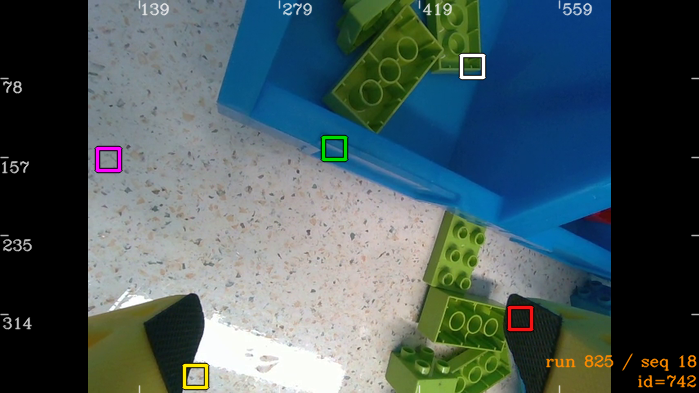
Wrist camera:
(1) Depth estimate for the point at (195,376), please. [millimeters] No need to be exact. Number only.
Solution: 167
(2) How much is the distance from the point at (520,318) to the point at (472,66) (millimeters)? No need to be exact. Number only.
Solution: 164
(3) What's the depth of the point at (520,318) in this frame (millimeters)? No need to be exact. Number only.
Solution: 86
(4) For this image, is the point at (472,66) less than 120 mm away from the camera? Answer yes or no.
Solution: No
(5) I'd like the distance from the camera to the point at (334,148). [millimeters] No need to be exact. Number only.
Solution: 129
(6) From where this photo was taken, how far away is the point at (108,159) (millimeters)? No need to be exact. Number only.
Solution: 144
